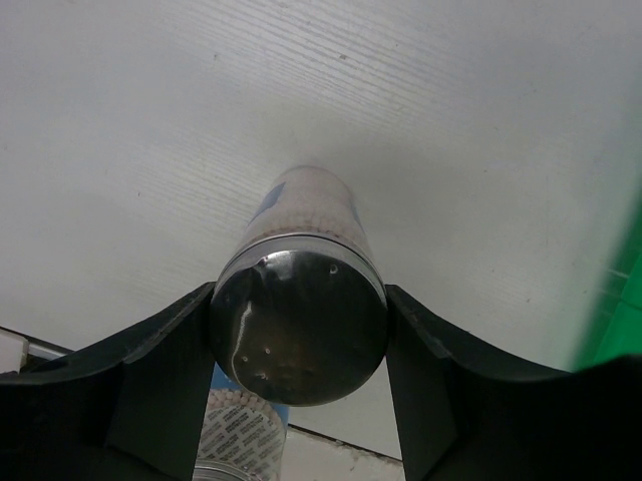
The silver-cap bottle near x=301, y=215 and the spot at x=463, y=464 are 9.5 cm apart.
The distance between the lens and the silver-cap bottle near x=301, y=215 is 14.4 cm.
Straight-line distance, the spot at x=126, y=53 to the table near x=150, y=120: 3.9 cm.
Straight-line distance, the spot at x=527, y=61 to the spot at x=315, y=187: 14.8 cm.
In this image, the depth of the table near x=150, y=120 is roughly 24.0 cm.
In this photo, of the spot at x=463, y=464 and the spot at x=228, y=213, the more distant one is the spot at x=228, y=213.
